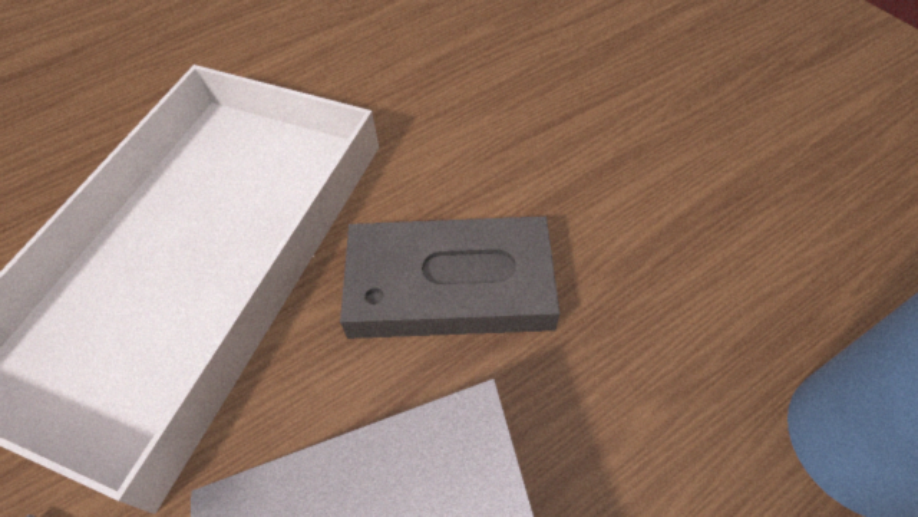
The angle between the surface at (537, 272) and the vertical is 90°.
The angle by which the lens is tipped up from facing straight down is 33°.
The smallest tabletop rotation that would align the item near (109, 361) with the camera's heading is 23°.
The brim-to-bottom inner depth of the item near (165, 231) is 2.4 centimeters.
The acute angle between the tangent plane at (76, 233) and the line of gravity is 0°.
